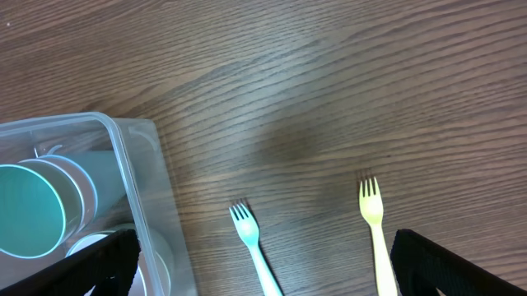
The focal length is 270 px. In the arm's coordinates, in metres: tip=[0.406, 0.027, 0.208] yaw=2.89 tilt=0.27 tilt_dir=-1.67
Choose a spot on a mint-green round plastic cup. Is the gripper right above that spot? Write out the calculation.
Mint-green round plastic cup: at (34, 210)
Spot straight below the gripper: (270, 148)
Offset right in the picture ~ -0.186 m
Offset up in the picture ~ -0.035 m
Picture right, in the arm's axes = (cos(yaw), sin(yaw)) = (cos(2.89), sin(2.89)) = (-0.969, 0.249)
Picture up, in the arm's axes = (-sin(yaw), cos(yaw)) = (-0.249, -0.969)
Move = offset right * picture right + offset up * picture up = -0.186 * (-0.969, 0.249) + (-0.035) * (-0.249, -0.969) = (0.189, -0.012) m
New position = tip + move = (0.406, 0.027) + (0.189, -0.012) = (0.595, 0.015) m
Length of the move = sqrt(0.189**2 + (-0.012)**2) = 0.189 m
Lined up (within 0.02 m)? 0.189 >= 0.02, so no
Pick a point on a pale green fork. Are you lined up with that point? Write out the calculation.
Pale green fork: at (370, 201)
Spot straight below the gripper: (270, 148)
Offset right in the picture ~ 0.115 m
Offset up in the picture ~ -0.058 m
Picture right, in the arm's axes = (cos(yaw), sin(yaw)) = (cos(2.89), sin(2.89)) = (-0.969, 0.249)
Picture up, in the arm's axes = (-sin(yaw), cos(yaw)) = (-0.249, -0.969)
Move = offset right * picture right + offset up * picture up = 0.115 * (-0.969, 0.249) + (-0.058) * (-0.249, -0.969) = (-0.097, 0.085) m
New position = tip + move = (0.406, 0.027) + (-0.097, 0.085) = (0.309, 0.112) m
Length of the move = sqrt((-0.097)**2 + 0.085**2) = 0.129 m
Lined up (within 0.02 m)? 0.129 >= 0.02, so no
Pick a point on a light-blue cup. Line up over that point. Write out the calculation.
Light-blue cup: at (97, 161)
Spot straight below the gripper: (270, 148)
Offset right in the picture ~ -0.169 m
Offset up in the picture ~ -0.007 m
Picture right, in the arm's axes = (cos(yaw), sin(yaw)) = (cos(2.89), sin(2.89)) = (-0.969, 0.249)
Picture up, in the arm's axes = (-sin(yaw), cos(yaw)) = (-0.249, -0.969)
Move = offset right * picture right + offset up * picture up = -0.169 * (-0.969, 0.249) + (-0.007) * (-0.249, -0.969) = (0.166, -0.035) m
New position = tip + move = (0.406, 0.027) + (0.166, -0.035) = (0.572, -0.008) m
Length of the move = sqrt(0.166**2 + (-0.035)**2) = 0.170 m
Already lined up (within 0.02 m)? 0.170 >= 0.02, so no
